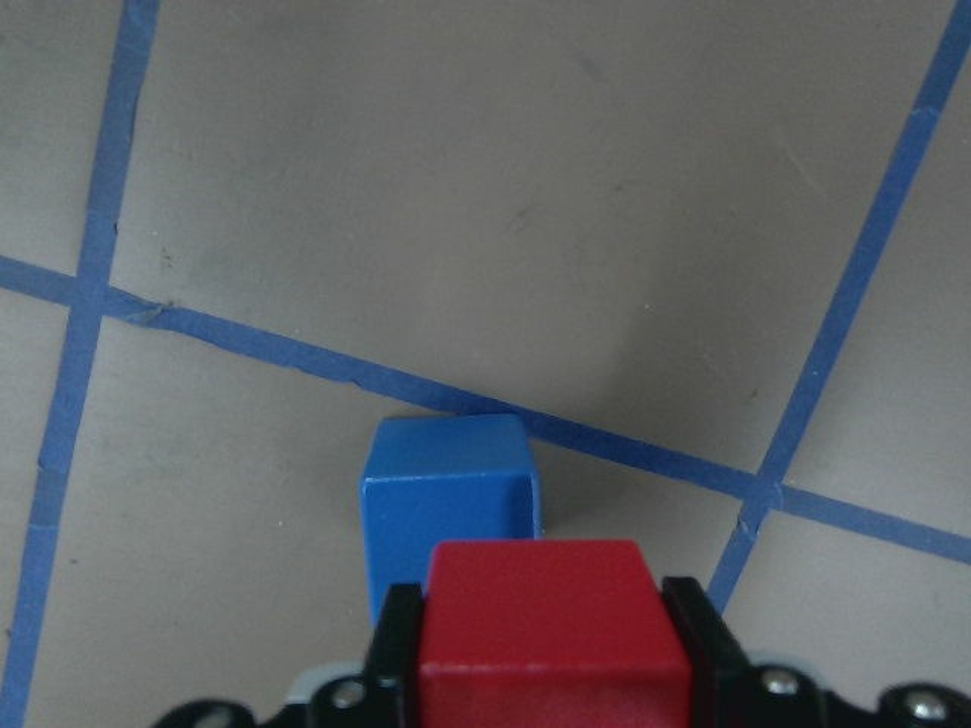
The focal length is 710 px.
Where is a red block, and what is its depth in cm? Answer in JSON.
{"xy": [548, 633], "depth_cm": 12.9}
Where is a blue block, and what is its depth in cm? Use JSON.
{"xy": [446, 478], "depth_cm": 19.1}
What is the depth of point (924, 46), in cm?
21.7
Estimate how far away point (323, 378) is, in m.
0.233
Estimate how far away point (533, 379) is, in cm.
23.7
